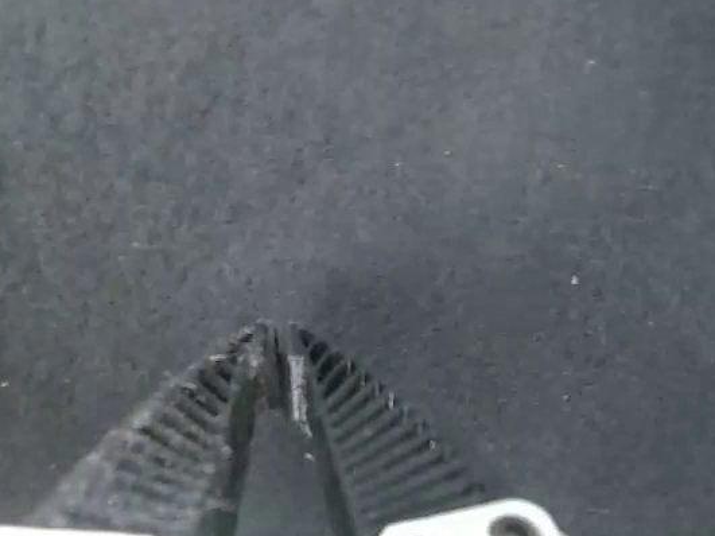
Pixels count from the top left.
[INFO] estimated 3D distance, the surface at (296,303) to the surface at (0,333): 2.6 in
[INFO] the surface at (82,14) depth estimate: 5.1 in
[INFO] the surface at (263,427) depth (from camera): 5.5 in
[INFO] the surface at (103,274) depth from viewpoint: 5.3 in
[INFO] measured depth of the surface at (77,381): 5.3 in
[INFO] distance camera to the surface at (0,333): 5.2 in
